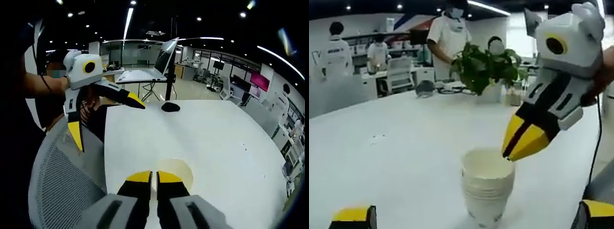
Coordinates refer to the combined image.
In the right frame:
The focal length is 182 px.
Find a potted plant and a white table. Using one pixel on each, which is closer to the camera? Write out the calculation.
Potted plant: at (485, 65), depth ≈ 82.5 cm
White table: at (369, 164), depth ≈ 41.6 cm
Compare the depths: 41.6 < 82.5
Closer: white table
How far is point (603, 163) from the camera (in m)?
1.72
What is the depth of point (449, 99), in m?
1.03
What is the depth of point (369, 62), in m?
3.79
